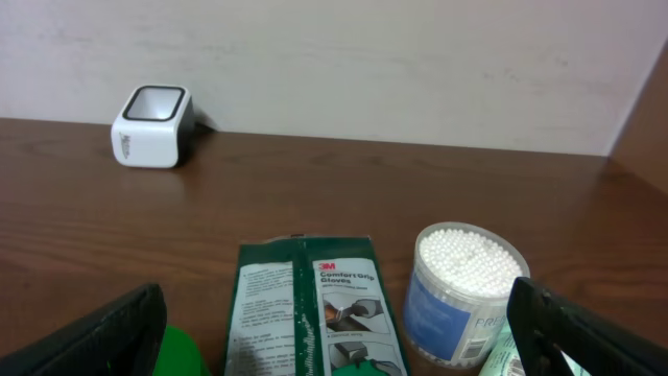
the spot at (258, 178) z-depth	48 cm
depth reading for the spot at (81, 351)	7 cm
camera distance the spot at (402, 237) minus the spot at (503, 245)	13 cm
